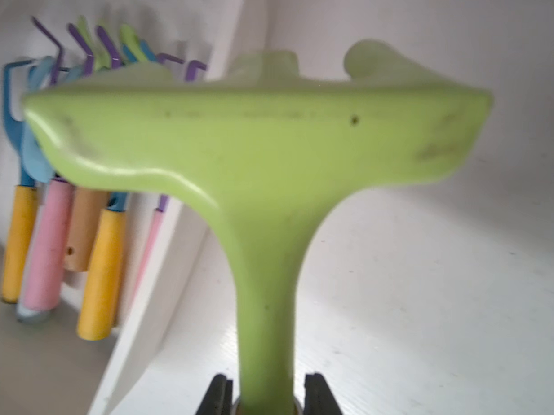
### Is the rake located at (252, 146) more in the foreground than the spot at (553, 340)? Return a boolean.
true

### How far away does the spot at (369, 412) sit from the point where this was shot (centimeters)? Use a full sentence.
The z-distance from the camera to the spot at (369, 412) is 18.9cm.

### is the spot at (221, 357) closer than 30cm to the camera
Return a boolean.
true

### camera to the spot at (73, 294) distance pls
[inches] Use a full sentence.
The z-distance from the camera to the spot at (73, 294) is 10.2in.

